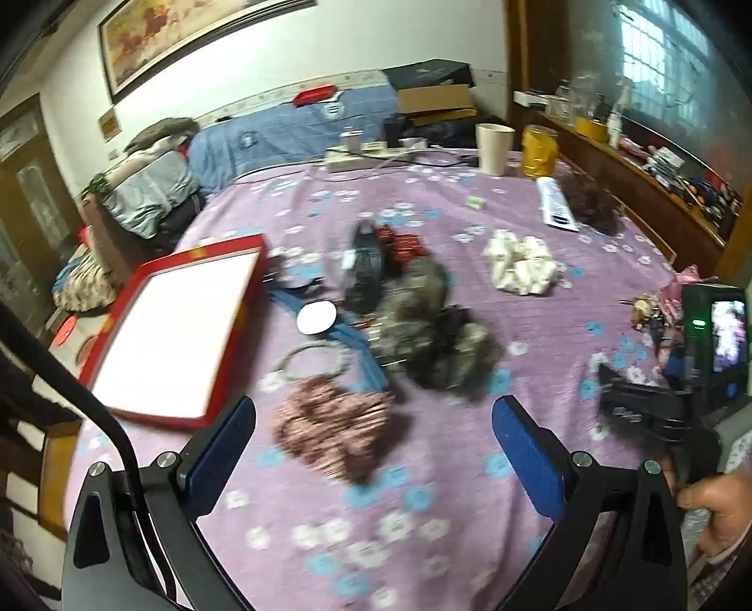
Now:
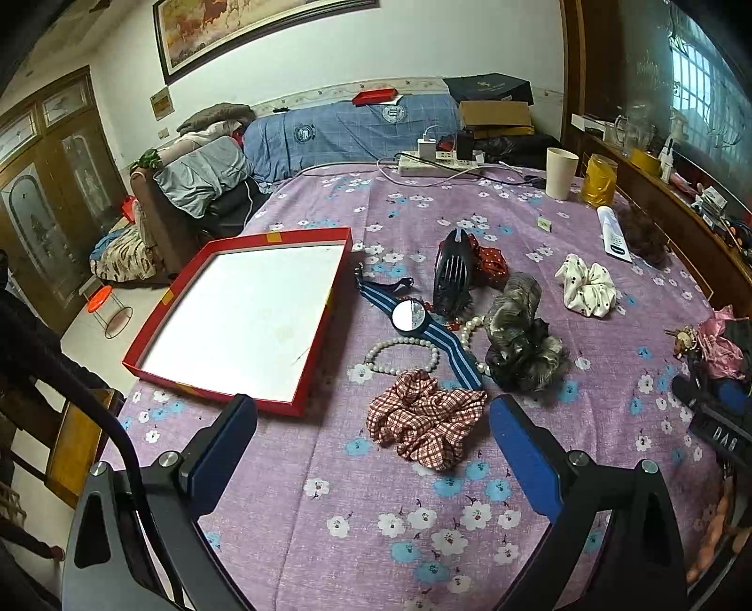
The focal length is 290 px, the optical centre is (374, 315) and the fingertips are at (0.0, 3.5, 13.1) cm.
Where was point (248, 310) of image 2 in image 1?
[174, 329]
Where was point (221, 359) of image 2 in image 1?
[151, 380]
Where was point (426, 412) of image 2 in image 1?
[326, 419]
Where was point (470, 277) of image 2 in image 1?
[383, 268]
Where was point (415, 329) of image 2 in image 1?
[322, 331]
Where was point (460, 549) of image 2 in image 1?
[380, 562]
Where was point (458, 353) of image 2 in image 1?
[367, 352]
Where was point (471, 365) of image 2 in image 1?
[379, 364]
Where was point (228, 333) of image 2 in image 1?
[157, 354]
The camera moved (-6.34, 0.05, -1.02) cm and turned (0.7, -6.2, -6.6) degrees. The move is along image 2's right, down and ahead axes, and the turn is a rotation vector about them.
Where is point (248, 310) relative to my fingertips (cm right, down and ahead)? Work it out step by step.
Match in image 1: (174, 329)
Lens distortion: too large to triangulate
Depth ≈ 34.3 cm
Right of the camera ≈ -15.9 cm
Down from the camera ≈ -0.5 cm
From the fingertips = (right, down, depth) - fingertips = (-15.9, -0.5, 34.3) - (0.0, 3.5, 13.1) = (-15.9, -4.0, 21.2) cm
Would the fingertips close on that exact spot? no
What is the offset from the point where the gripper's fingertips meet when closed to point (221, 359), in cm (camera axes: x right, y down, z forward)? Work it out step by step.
Match in image 1: (151, 380)
Lens distortion: too large to triangulate
Depth ≈ 29.4 cm
Right of the camera ≈ -17.4 cm
Down from the camera ≈ 5.0 cm
From the fingertips = (right, down, depth) - fingertips = (-17.4, 5.0, 29.4) - (0.0, 3.5, 13.1) = (-17.4, 1.5, 16.3) cm
Would the fingertips close on that exact spot? no
